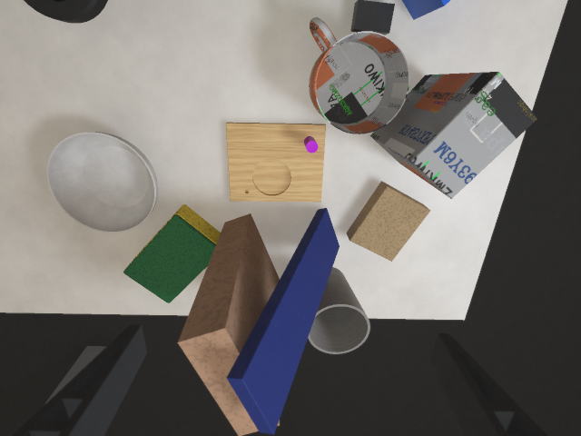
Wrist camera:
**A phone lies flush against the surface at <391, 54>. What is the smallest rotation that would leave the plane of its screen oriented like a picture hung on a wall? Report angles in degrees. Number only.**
0

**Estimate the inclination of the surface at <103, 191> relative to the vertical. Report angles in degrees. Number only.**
90

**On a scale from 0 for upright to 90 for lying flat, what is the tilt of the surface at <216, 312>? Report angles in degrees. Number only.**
0

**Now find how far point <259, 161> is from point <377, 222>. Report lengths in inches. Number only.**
7

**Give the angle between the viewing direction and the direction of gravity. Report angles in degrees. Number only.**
23

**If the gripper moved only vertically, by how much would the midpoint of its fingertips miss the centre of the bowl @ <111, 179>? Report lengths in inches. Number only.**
8

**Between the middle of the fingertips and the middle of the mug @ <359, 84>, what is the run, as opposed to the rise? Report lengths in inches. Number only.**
4

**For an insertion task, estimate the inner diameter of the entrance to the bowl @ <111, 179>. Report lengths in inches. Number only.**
5

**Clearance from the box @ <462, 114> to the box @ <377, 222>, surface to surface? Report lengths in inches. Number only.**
1

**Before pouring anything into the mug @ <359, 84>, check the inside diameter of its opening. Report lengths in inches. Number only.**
3

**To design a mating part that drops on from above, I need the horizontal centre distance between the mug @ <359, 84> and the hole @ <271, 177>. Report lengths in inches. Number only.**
5

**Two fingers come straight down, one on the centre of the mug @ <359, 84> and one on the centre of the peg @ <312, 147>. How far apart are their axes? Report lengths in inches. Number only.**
3

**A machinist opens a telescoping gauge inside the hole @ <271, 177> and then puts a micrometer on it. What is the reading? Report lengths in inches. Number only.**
2

